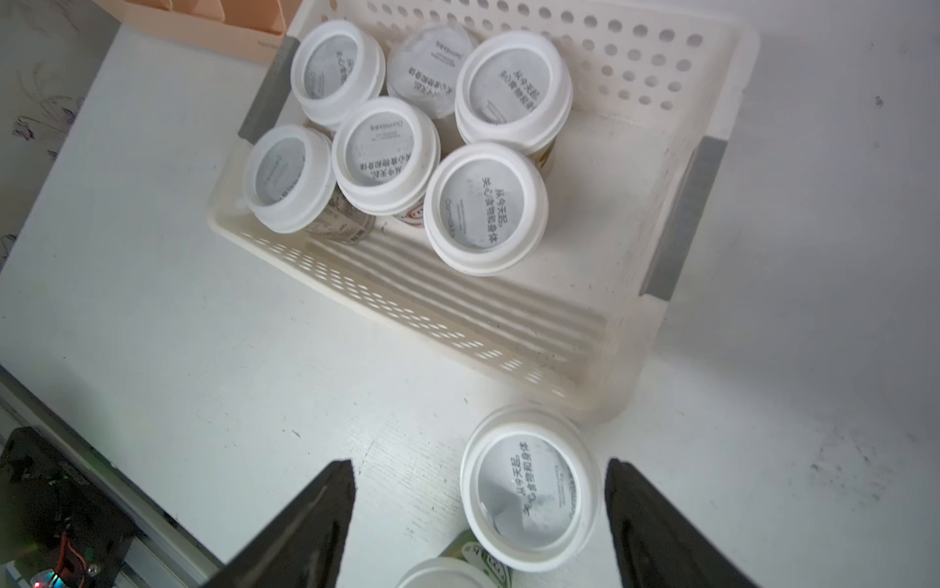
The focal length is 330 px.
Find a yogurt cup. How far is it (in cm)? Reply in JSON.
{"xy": [295, 201], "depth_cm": 21.5}
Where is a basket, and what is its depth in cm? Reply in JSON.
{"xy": [556, 325], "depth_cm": 24.3}
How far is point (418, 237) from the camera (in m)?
0.28
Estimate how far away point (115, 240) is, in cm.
37.5
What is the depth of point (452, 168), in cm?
19.1
